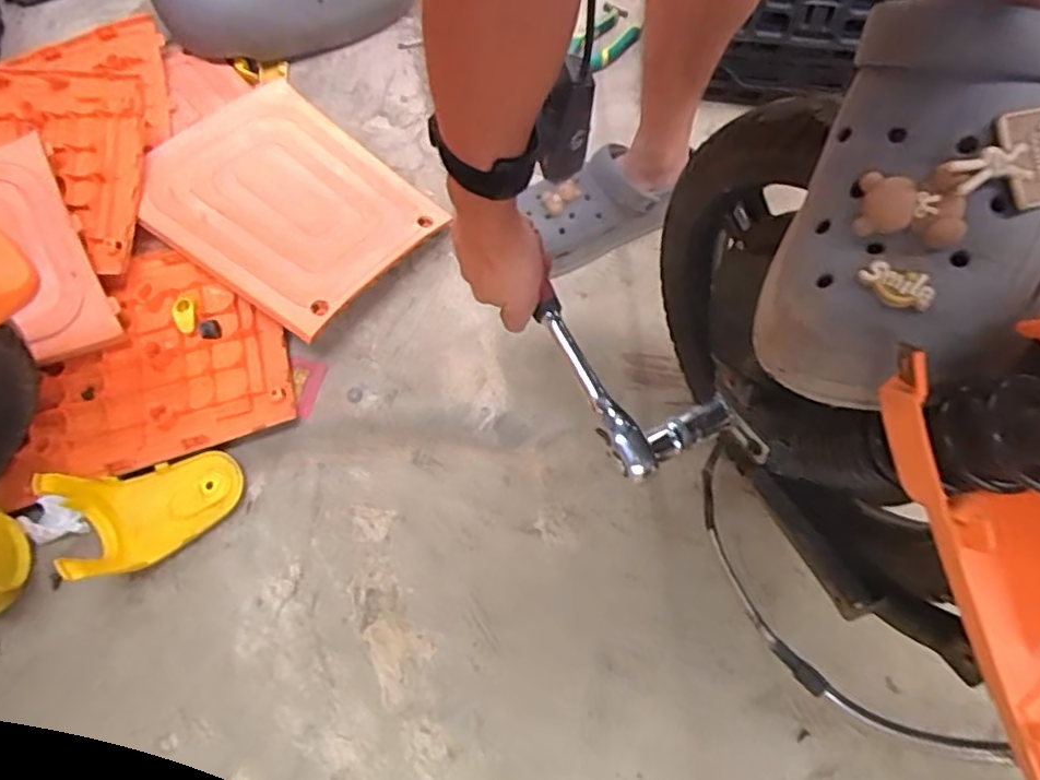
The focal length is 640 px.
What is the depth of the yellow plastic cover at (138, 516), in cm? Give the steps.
Endpoints: (35, 493), (241, 466)
Actual size ≈ 20.3 cm
Size in the image = √((241 - 35)² + (493 - 466)²) = 208 px
Depth = focal length × actual size / size in the image = 640 × 20.3 / 208 = 62.5 cm
